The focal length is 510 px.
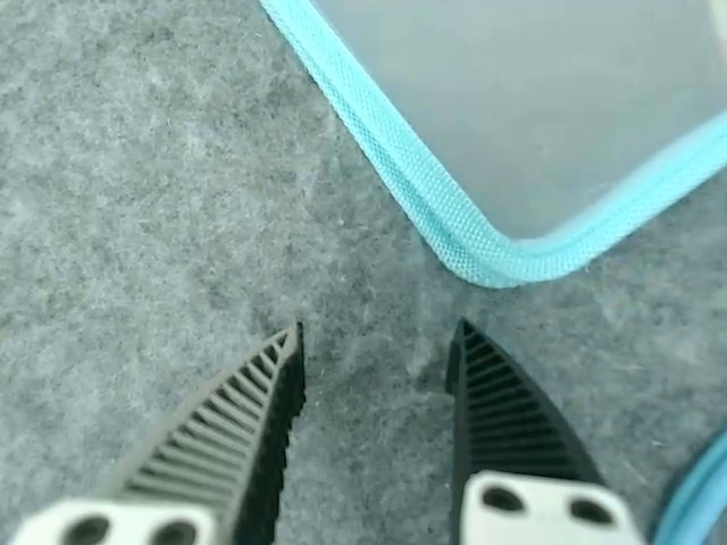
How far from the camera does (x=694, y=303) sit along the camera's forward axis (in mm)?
135

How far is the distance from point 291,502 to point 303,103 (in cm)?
11.4

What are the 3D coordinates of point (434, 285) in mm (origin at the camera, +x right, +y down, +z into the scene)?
(20, 2, 142)

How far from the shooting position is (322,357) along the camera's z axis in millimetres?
141

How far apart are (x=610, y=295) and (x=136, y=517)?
0.121 meters

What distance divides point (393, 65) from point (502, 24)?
3.5cm

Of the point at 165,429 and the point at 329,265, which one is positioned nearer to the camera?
the point at 165,429

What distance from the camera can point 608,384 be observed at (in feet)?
0.438

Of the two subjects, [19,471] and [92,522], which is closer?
[92,522]

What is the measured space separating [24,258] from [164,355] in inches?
2.15

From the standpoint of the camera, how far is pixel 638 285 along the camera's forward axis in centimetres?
13.7

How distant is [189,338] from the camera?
14.6 centimetres

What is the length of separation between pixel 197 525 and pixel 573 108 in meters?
0.140

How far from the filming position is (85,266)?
153 millimetres

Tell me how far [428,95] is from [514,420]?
0.099m

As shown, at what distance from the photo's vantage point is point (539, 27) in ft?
0.502

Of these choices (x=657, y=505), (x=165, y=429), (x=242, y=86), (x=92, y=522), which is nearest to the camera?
(x=92, y=522)

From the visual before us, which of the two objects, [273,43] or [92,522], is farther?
[273,43]

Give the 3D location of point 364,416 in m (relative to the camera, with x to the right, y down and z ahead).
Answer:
(0.001, 0.037, 0.138)

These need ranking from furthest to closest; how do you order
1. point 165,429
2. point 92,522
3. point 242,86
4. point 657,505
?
point 242,86, point 657,505, point 165,429, point 92,522

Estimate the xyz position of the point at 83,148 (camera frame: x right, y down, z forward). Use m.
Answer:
(-0.087, -0.040, 0.160)

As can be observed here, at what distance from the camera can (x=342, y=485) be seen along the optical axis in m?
0.135

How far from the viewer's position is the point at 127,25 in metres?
0.167
